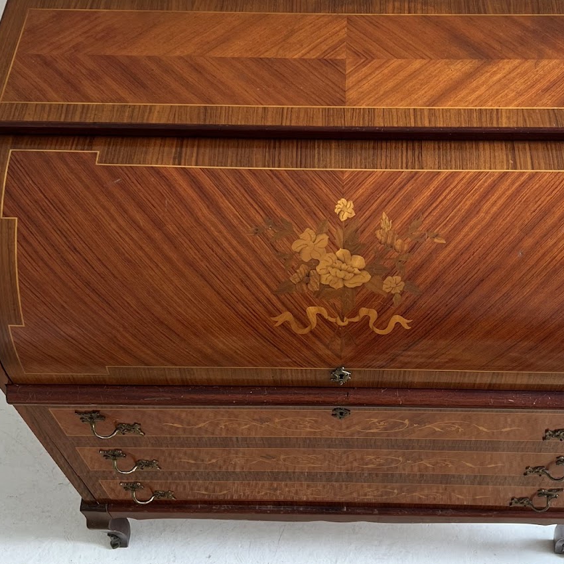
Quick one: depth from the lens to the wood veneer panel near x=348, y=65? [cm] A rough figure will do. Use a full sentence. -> The distance between the lens and the wood veneer panel near x=348, y=65 is 146 cm.
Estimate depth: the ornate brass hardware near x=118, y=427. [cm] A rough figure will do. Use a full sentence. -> The camera sees the ornate brass hardware near x=118, y=427 at a depth of 158 cm.
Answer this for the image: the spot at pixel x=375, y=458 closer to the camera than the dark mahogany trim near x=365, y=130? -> No
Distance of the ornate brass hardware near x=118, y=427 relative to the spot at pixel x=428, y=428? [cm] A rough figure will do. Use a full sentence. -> The Euclidean distance from the spot at pixel x=428, y=428 to the ornate brass hardware near x=118, y=427 measures 45 cm.
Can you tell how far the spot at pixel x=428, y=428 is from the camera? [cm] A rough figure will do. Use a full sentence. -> Seen from the camera, the spot at pixel x=428, y=428 lies at a depth of 157 cm.
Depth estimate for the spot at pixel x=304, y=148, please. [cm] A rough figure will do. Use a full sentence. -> Measured from the camera, the spot at pixel x=304, y=148 is 142 cm away.
